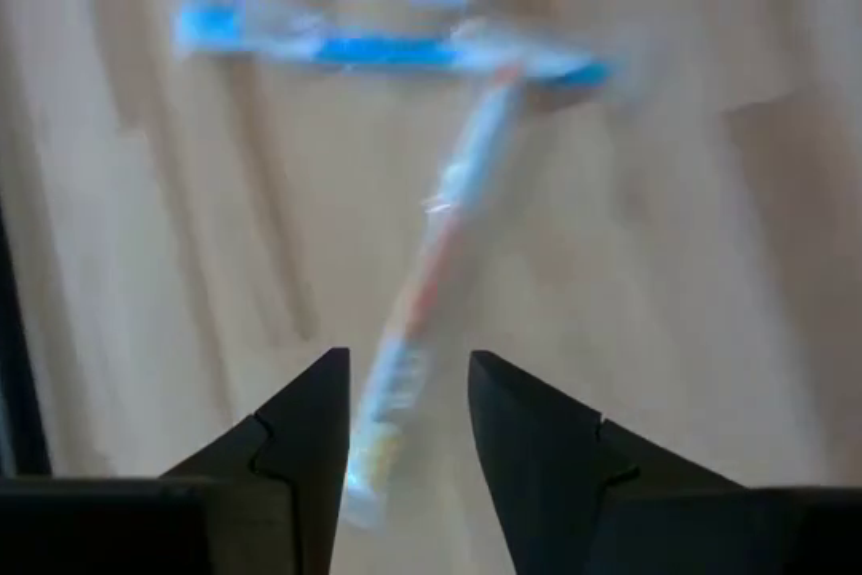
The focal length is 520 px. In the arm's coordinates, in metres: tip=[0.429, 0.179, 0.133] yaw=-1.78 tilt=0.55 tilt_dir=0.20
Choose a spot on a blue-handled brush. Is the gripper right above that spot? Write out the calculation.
Blue-handled brush: pixel (377, 48)
Spot straight below the gripper: (451, 375)
Gap right in the image ~ -0.026 m
Gap up in the image ~ 0.137 m
Image right, in the arm's axes = (cos(yaw), sin(yaw)) = (cos(-1.78), sin(-1.78)) = (-0.208, -0.978)
Image up, in the arm's axes = (-sin(yaw), cos(yaw)) = (0.978, -0.208)
Move = gap right * image right + gap up * image up = -0.026 * (-0.208, -0.978) + 0.137 * (0.978, -0.208) = (0.139, -0.003) m
Target = tip + move = (0.429, 0.179) + (0.139, -0.003) = (0.568, 0.176) m
Length of the move = sqrt(0.139**2 + (-0.003)**2) = 0.139 m
Lined up (within 0.02 m)? 0.139 >= 0.02, so no
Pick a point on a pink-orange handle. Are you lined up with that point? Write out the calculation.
Pink-orange handle: pixel (433, 256)
Spot straight below the gripper: (451, 375)
Gap right in the image ~ -0.006 m
Gap up in the image ~ 0.050 m
Image right, in the arm's axes = (cos(yaw), sin(yaw)) = (cos(-1.78), sin(-1.78)) = (-0.208, -0.978)
Image up, in the arm's axes = (-sin(yaw), cos(yaw)) = (0.978, -0.208)
Move = gap right * image right + gap up * image up = -0.006 * (-0.208, -0.978) + 0.050 * (0.978, -0.208) = (0.050, -0.005) m
Target = tip + move = (0.429, 0.179) + (0.050, -0.005) = (0.479, 0.174) m
Length of the move = sqrt(0.050**2 + (-0.005)**2) = 0.050 m
Lined up (within 0.02 m)? 0.050 >= 0.02, so no
